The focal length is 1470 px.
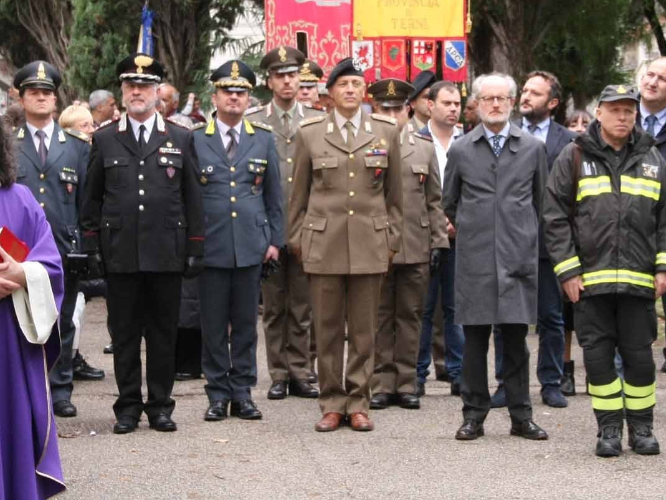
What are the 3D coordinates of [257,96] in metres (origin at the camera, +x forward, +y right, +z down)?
(37.66, -1.93, -3.94)

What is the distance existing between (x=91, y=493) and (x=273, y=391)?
10.8 ft

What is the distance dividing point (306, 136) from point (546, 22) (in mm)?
16081

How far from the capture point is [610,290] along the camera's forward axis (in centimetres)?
827

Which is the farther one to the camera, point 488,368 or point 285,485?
point 488,368

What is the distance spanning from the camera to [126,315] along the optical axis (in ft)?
30.0

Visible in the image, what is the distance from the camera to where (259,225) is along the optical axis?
10005 mm

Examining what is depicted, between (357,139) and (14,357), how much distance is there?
404cm

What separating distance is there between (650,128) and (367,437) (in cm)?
290

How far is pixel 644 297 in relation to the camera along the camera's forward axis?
8.29 m

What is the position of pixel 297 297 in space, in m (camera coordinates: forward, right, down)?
(10.98, -0.26, 0.35)

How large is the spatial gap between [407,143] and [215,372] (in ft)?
8.08

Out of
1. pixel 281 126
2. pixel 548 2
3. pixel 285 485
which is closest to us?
pixel 285 485

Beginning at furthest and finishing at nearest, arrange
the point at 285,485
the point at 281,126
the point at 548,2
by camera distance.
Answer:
1. the point at 548,2
2. the point at 281,126
3. the point at 285,485

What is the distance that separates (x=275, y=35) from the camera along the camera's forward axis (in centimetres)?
1641

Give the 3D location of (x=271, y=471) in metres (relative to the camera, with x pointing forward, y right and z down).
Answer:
(8.01, -0.33, 1.19)

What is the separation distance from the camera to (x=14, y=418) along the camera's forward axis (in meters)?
5.94

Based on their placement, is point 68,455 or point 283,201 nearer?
point 68,455

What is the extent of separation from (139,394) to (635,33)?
33221mm

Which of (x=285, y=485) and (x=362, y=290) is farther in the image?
(x=362, y=290)

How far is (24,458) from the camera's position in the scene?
19.5 ft

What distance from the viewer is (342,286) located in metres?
9.52

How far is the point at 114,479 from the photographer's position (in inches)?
309
